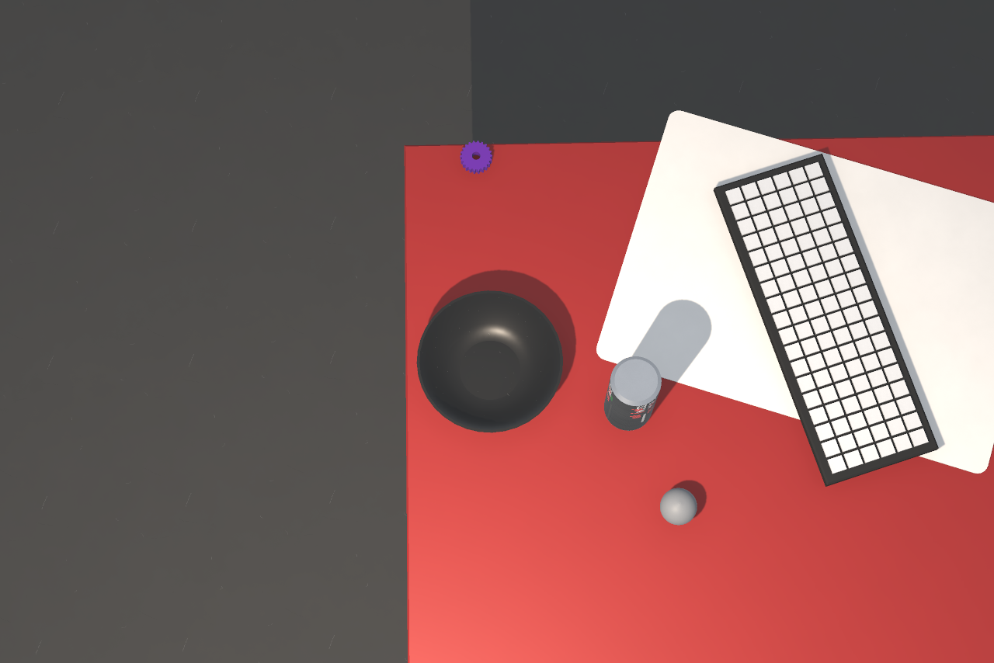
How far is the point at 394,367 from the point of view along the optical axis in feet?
9.047

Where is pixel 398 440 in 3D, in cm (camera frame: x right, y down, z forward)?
(-13.9, 15.4, 273.1)

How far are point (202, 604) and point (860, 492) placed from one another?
1.005 meters

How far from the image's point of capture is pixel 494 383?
6.988 ft

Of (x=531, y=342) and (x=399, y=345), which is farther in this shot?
(x=399, y=345)

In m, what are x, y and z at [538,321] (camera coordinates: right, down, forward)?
(0.046, -0.011, 2.115)

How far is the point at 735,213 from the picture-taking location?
216.4 cm

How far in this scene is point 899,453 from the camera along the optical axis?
6.884ft

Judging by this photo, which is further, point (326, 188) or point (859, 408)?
point (326, 188)

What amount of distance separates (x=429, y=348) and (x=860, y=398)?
0.474 metres

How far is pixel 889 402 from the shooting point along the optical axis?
6.931ft

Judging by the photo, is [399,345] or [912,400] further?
[399,345]

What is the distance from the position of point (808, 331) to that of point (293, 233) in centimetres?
94.3

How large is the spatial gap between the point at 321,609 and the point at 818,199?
0.948m

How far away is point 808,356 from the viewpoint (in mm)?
2126

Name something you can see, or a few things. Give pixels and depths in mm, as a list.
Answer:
- can (632, 393): 1994 mm
- ball (678, 506): 2059 mm

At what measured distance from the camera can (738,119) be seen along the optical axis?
285.2 centimetres

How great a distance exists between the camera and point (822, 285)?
2.143 meters
